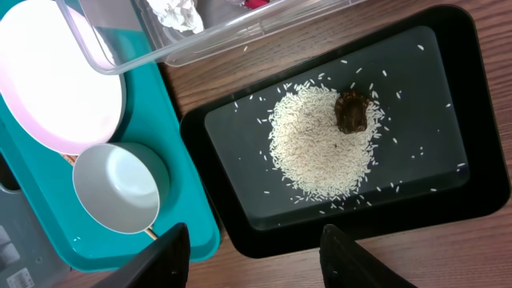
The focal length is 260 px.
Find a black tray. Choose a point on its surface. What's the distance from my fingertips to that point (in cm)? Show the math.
Where the fingertips would meet: at (253, 238), depth ≈ 9.5 cm
Black tray: at (274, 226), depth ≈ 32.9 cm
Ahead = object depth − fingertip depth = 32.9 − 9.5 = 23.4 cm
Right of the fingertips ≈ 2.7 cm
Down from the fingertips ≈ 7.1 cm
Total distance = √(ahead² + right² + down²) = √(23.4² + 2.7² + 7.1²) = 24.6 cm
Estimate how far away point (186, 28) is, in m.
0.261
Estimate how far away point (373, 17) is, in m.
0.239
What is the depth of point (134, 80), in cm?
31.4
